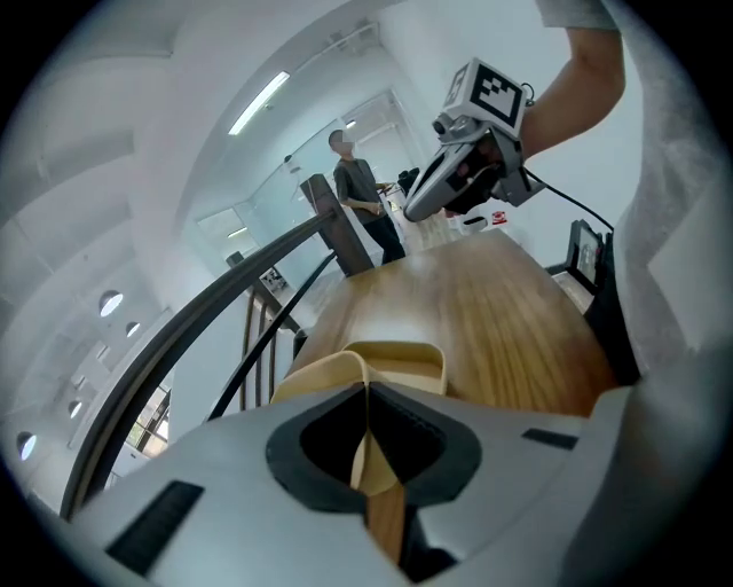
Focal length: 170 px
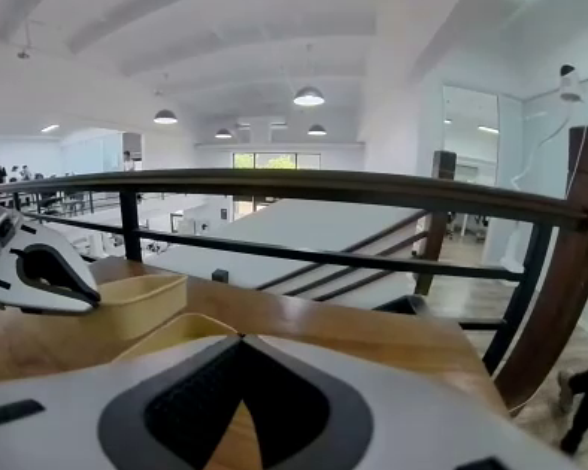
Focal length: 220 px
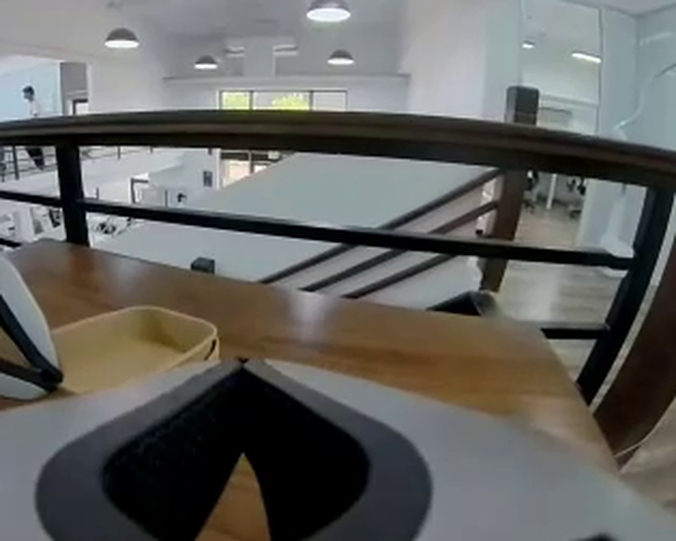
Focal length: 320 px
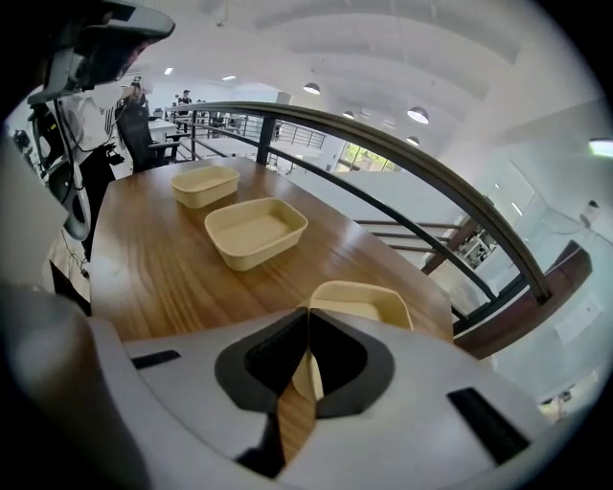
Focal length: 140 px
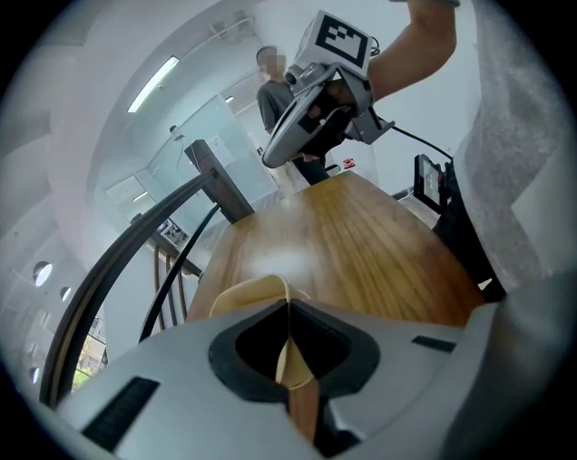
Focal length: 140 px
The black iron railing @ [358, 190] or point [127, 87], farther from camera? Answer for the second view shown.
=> point [127, 87]
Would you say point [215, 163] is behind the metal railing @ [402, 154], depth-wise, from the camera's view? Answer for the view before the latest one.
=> yes
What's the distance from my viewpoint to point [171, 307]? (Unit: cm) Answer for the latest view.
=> 139 cm
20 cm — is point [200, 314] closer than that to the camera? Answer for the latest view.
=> no
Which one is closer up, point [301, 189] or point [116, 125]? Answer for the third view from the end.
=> point [116, 125]
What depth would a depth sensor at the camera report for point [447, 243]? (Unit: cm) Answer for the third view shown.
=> 68 cm
